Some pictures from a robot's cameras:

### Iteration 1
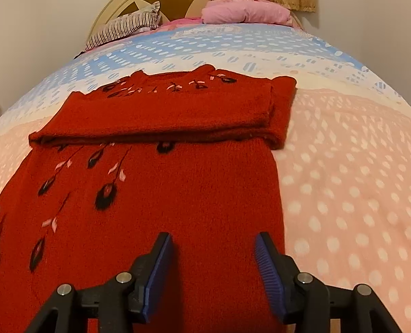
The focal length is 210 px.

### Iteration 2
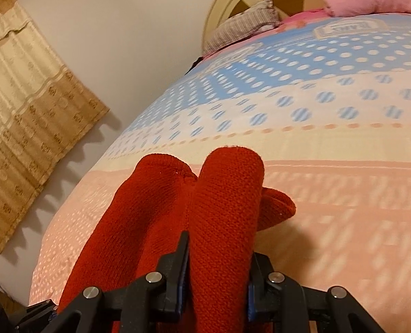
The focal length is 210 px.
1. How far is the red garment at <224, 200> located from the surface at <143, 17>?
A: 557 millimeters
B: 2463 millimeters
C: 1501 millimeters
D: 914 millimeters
B
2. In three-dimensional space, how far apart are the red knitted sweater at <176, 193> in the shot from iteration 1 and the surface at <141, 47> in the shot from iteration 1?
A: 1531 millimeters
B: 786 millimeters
B
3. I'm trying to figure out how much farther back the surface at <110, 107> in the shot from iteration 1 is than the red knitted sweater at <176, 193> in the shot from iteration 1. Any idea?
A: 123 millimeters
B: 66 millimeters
A
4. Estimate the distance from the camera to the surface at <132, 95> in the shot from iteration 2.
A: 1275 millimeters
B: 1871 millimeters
B
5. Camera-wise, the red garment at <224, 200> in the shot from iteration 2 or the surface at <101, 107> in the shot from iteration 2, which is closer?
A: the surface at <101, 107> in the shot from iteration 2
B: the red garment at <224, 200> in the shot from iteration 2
B
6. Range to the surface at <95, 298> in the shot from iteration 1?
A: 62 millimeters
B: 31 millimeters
A
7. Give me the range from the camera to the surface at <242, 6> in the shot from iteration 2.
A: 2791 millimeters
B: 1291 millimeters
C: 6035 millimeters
B
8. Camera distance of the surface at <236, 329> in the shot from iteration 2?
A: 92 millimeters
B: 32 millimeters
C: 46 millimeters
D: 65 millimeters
D
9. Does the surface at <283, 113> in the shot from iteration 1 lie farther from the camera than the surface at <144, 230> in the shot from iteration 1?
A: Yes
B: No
A
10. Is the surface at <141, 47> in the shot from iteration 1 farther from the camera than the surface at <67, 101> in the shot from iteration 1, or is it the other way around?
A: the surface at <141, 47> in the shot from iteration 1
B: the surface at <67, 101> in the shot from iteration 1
A
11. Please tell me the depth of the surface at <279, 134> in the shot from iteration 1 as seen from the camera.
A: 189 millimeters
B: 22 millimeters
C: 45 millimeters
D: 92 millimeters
A
